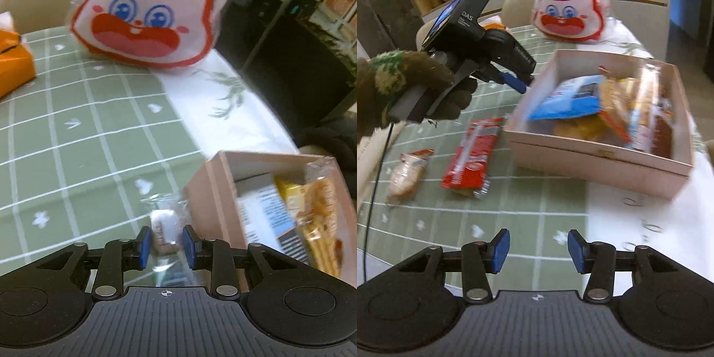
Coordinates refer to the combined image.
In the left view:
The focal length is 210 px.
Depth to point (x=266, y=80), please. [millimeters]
It's 1806 mm away.
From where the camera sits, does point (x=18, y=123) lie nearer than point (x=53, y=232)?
no
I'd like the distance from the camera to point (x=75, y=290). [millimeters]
It's roughly 55 mm from the lens.
